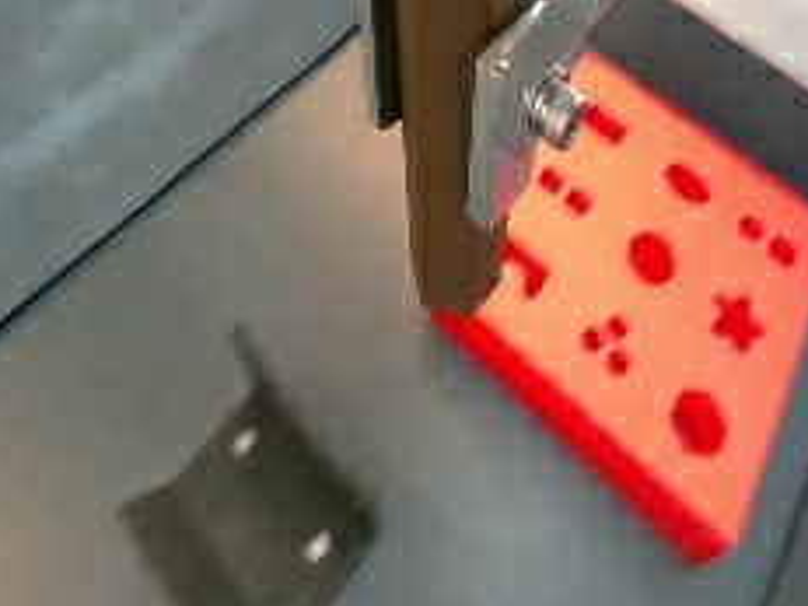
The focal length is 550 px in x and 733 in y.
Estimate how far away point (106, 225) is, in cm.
44.8
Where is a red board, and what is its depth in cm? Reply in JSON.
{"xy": [655, 303], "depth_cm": 39.1}
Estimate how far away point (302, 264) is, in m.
0.45
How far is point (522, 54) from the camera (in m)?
0.11
